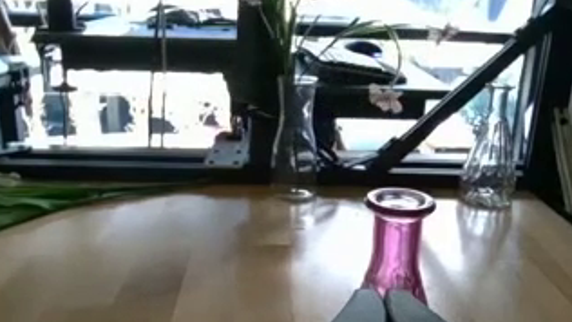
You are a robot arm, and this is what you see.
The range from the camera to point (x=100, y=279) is 0.512 metres.
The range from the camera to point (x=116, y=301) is 0.477 metres.
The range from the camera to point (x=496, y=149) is 0.717 metres.
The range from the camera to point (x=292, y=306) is 0.475 metres.
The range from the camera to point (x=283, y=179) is 0.740 metres.
